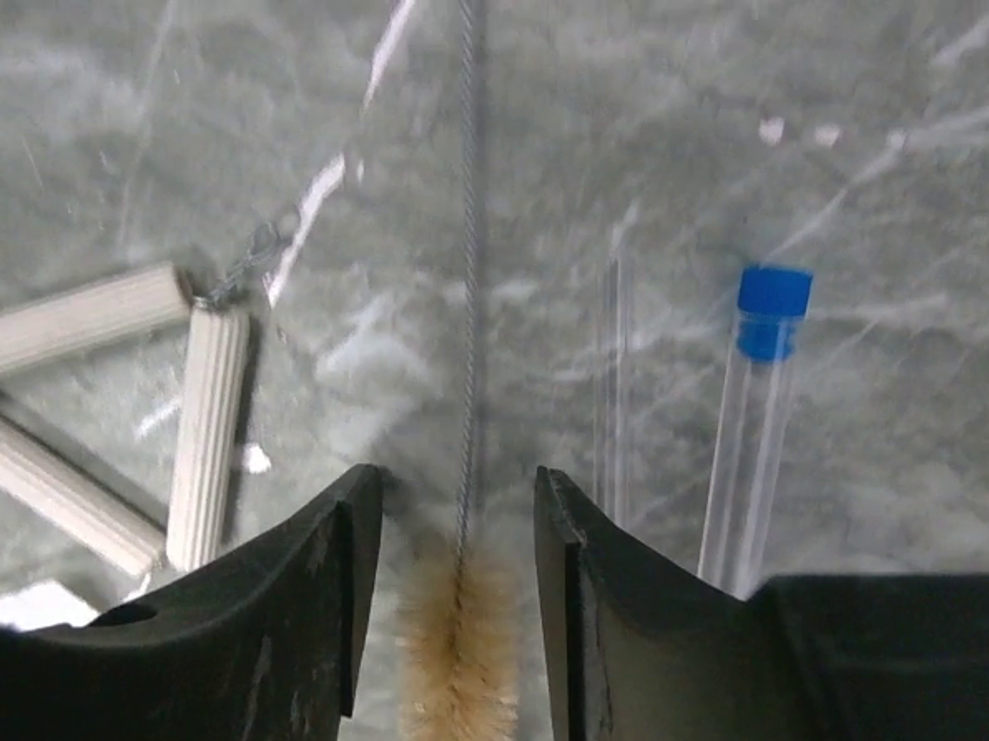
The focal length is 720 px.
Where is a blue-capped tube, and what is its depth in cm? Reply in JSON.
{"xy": [773, 298], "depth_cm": 13.6}
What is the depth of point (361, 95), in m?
0.129
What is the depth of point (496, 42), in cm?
12.7
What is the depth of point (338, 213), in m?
0.136
